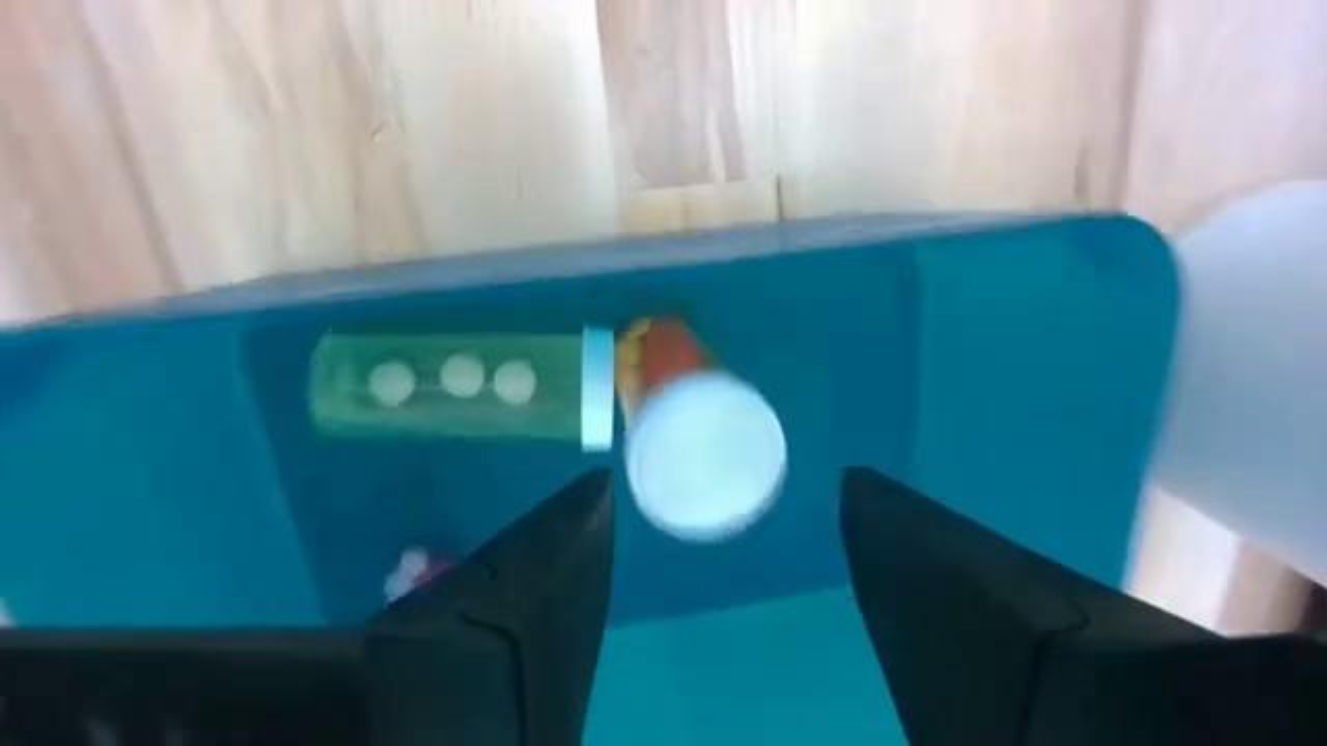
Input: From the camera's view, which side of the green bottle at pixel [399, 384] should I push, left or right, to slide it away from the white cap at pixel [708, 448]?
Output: right
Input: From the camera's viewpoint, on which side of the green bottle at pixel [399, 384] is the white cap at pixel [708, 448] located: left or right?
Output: right
